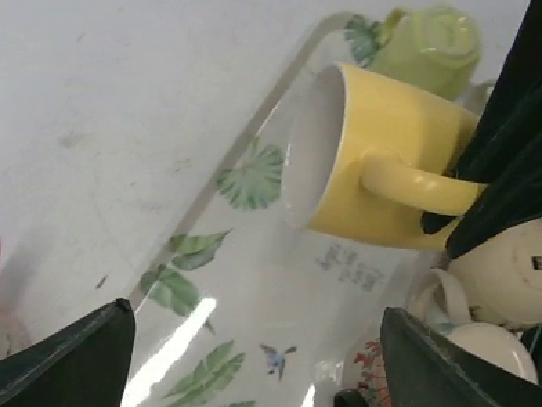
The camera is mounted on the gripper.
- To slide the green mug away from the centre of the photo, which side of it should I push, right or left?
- left
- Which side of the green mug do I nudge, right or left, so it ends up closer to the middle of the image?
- right
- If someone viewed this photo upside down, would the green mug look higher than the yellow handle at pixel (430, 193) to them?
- no
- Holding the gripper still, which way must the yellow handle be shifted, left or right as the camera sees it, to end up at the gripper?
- left
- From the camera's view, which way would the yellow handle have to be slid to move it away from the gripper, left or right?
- right
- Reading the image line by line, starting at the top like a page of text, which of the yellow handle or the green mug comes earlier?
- the green mug
